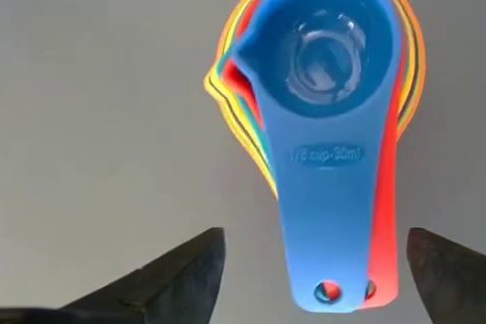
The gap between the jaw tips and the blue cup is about two inches.
